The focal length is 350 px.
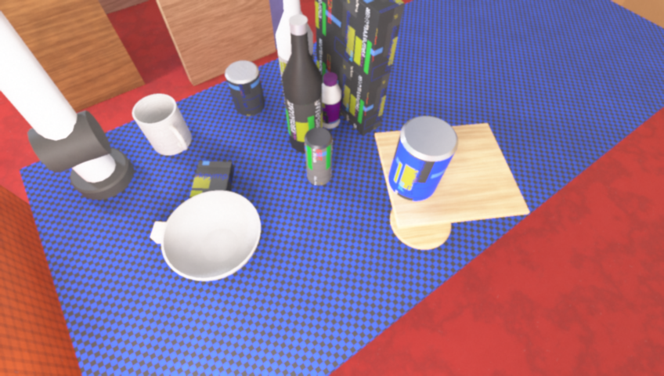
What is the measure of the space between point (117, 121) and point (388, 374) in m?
1.84

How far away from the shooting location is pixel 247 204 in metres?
0.66

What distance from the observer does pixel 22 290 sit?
0.64 meters

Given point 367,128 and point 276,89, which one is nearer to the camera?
point 367,128

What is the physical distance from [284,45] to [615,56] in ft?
3.13

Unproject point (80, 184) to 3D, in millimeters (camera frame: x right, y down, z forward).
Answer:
(-505, -7, 703)

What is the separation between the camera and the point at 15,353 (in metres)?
0.54

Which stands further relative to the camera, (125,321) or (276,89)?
(276,89)

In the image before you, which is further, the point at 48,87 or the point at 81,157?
the point at 81,157

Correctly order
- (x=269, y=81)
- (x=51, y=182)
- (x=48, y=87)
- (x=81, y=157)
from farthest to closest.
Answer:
1. (x=269, y=81)
2. (x=51, y=182)
3. (x=81, y=157)
4. (x=48, y=87)

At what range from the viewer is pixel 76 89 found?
184.8 centimetres

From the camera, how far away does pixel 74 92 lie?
1854 mm

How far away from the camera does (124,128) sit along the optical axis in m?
0.83

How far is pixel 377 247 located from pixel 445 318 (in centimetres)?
90.5

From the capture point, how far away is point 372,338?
59.7cm

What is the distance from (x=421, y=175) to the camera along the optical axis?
1.506ft

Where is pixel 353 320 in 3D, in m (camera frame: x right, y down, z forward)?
(0.038, 0.231, 0.611)

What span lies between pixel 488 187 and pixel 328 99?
38.3 cm

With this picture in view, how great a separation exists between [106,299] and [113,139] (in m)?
0.38

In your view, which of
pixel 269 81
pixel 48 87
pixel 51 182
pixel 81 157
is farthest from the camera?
pixel 269 81

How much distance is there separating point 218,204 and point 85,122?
0.27 metres

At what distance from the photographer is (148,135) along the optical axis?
73.4 centimetres

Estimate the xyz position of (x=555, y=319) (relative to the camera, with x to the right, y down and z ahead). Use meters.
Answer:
(0.897, 0.530, 1.407)
